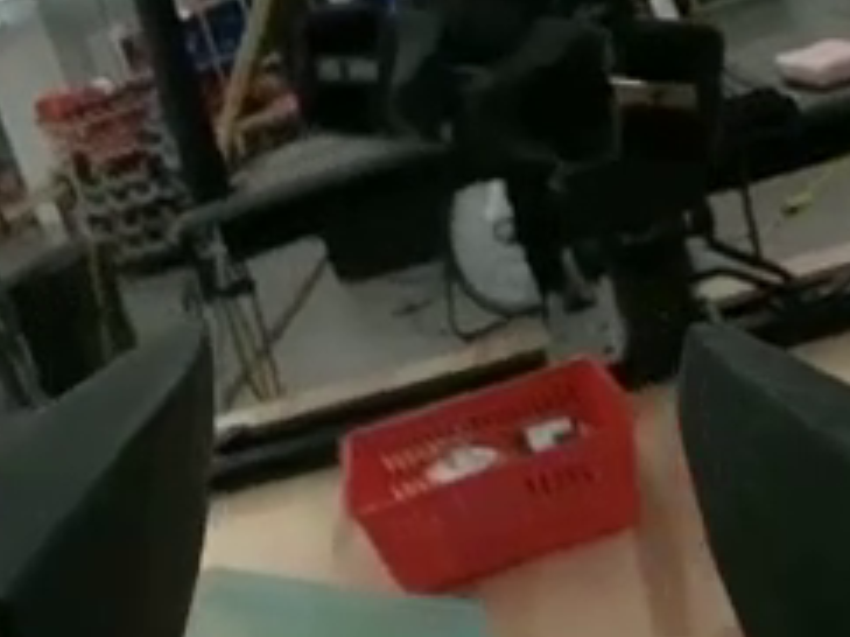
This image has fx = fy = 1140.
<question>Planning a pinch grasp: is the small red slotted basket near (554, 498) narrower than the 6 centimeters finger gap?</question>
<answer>No</answer>
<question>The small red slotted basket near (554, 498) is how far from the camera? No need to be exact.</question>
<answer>~56 centimeters</answer>
